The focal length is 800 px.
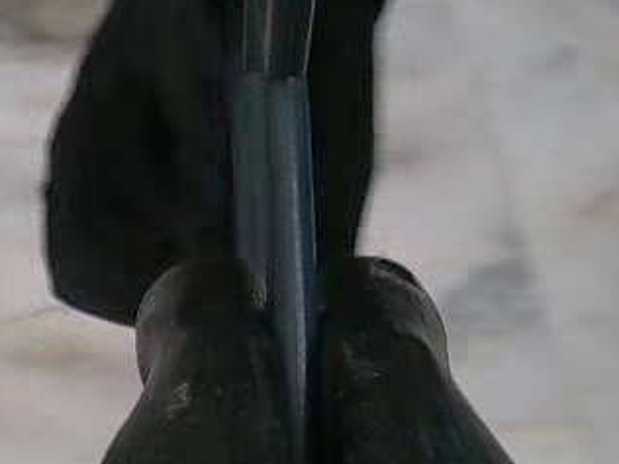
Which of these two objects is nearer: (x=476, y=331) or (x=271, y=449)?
(x=271, y=449)

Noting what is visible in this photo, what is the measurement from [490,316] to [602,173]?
9.34 inches

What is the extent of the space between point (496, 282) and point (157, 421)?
0.880m

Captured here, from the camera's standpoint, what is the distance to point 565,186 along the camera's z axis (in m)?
0.976

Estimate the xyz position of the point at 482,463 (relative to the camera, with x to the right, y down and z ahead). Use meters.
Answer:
(0.013, 0.018, 0.063)

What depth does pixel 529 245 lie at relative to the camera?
36.93 inches

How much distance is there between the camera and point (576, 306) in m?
0.912

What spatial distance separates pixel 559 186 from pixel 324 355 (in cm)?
94.9

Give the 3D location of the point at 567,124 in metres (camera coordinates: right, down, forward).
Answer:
(0.312, -0.131, 1.017)

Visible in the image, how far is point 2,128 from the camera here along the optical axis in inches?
37.47

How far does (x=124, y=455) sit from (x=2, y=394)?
2.704 ft

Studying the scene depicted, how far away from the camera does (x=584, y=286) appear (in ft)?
3.025

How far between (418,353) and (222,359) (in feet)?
0.058

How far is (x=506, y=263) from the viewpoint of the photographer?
927 mm

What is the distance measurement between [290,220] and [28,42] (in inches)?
40.55

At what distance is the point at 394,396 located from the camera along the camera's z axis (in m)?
0.066

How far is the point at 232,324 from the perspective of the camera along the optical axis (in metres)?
0.076

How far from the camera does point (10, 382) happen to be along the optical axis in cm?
81.7

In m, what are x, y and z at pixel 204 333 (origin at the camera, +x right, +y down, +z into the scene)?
(-0.010, 0.010, 0.074)
